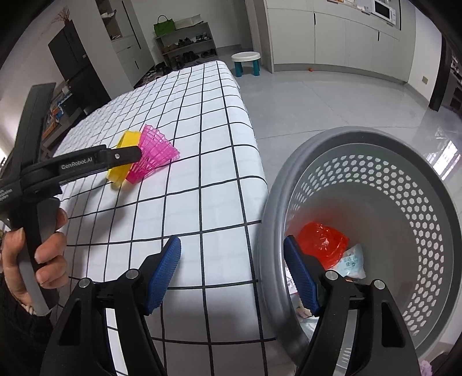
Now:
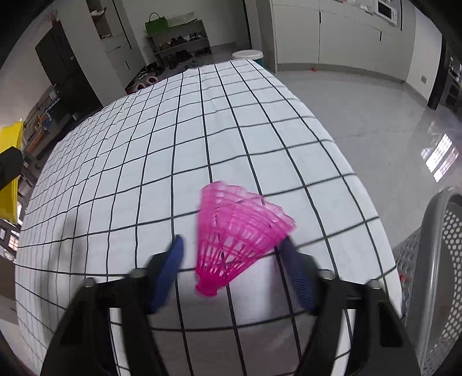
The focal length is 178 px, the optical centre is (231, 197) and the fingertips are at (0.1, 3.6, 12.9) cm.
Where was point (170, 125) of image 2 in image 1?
[140, 122]
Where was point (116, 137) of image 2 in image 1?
[106, 132]
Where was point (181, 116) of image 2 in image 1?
[150, 113]
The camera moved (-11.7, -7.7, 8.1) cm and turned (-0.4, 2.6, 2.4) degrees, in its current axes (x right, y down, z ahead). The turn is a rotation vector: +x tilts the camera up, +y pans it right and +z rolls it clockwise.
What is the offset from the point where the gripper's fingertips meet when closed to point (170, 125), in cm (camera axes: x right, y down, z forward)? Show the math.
Match in image 1: (140, 122)
Lens distortion: too large to triangulate
Depth by eye ≈ 22.2 cm
Right of the camera ≈ -8.5 cm
Down from the camera ≈ -10.0 cm
Offset = (right, down, depth) − fingertips = (-8.5, -10.0, 22.2) − (0.1, 3.6, 12.9) = (-8.6, -13.6, 9.3) cm
Would the fingertips close on that exact spot? no
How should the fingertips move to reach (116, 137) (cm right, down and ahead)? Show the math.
Match in image 1: (106, 132)
Lens distortion: too large to triangulate
Depth by eye ≈ 24.3 cm
Right of the camera ≈ -19.7 cm
Down from the camera ≈ -10.2 cm
Offset = (right, down, depth) − fingertips = (-19.7, -10.2, 24.3) − (0.1, 3.6, 12.9) = (-19.8, -13.8, 11.4) cm
Would the fingertips close on that exact spot? no
